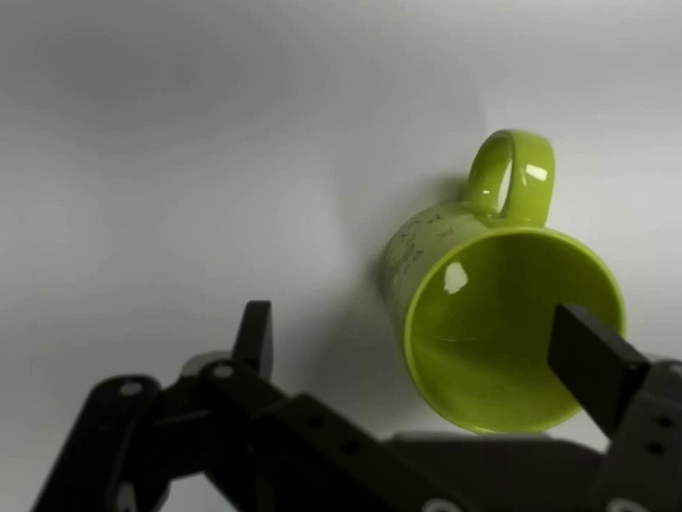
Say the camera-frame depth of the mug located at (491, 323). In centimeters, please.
29.4 cm.
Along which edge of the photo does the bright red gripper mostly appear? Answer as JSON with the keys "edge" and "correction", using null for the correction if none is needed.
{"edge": "bottom", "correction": "The gripper is black, not bright red."}
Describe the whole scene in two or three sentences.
A glossy yellow-green mug rests on a plain pale surface, with its open top facing the camera and its handle pointing up the image. Dark gripper parts extend in from the bottom, and the right finger overlaps the mug's opening.
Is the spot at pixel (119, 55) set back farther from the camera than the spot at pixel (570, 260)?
Yes.
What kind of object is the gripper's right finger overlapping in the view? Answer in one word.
Mug
